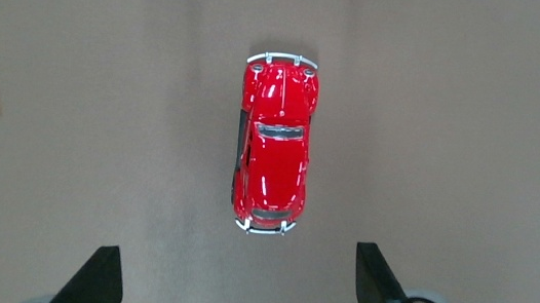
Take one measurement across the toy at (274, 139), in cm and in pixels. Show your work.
Actual size ≈ 11.8 cm
Opposite edges: (265, 233), (284, 53)
Size in pixels = √((284 - 265)² + (233 - 53)²) = 181 px
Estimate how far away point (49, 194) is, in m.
0.252
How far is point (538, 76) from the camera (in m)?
0.272
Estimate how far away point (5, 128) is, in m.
0.241
